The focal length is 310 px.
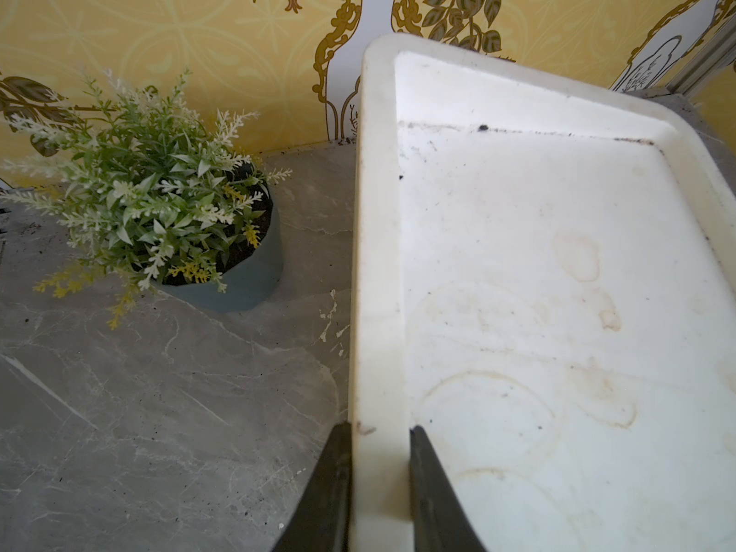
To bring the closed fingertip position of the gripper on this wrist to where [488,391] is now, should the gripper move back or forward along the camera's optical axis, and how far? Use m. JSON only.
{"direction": "forward", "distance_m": 0.021}

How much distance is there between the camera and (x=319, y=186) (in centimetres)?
43.6

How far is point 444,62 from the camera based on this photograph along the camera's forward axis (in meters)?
0.143

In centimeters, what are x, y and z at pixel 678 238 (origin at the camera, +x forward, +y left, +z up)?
(16.3, -16.7, 1.9)

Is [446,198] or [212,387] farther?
[212,387]

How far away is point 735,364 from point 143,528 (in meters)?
0.431

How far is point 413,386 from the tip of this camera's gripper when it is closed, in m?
0.025

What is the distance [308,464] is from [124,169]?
0.279 m

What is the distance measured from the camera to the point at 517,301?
0.434 ft

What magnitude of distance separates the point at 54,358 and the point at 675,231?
20.66 inches

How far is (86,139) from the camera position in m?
0.192

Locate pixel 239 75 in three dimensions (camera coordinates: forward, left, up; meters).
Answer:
(0.372, 0.155, 0.228)

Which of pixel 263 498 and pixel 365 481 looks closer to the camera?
pixel 365 481

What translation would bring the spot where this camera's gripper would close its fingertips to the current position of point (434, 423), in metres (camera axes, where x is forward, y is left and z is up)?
(0.015, -0.022, -0.001)

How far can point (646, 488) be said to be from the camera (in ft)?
0.371

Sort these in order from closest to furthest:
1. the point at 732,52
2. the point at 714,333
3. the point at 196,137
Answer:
the point at 714,333
the point at 196,137
the point at 732,52

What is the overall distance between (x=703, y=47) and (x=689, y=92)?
0.070 m

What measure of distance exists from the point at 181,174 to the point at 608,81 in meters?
0.725

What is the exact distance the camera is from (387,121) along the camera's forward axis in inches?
4.89

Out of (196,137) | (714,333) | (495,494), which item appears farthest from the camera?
(196,137)

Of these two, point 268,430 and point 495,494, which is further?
point 268,430

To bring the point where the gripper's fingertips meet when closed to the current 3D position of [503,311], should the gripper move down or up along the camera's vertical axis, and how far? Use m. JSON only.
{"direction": "up", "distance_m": 0.035}

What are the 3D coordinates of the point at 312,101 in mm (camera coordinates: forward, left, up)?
(421, 76, 225)

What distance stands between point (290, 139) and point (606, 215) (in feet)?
1.349

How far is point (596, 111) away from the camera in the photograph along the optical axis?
6.61 inches

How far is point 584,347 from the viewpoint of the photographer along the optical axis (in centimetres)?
13.0

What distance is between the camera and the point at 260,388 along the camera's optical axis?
330 millimetres
